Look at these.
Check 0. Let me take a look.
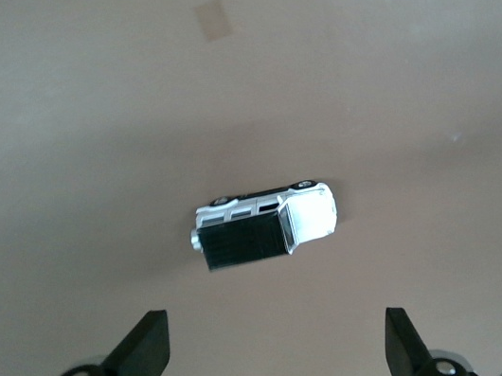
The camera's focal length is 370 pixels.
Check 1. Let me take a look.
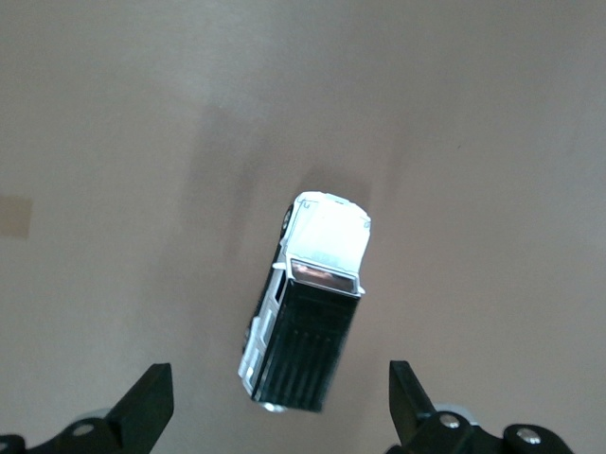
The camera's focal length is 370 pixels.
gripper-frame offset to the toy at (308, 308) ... Right: 0.012m / up: 0.016m / forward: 0.040m.
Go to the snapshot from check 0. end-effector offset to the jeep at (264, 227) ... Left: 0.022m / up: 0.006m / forward: 0.150m.
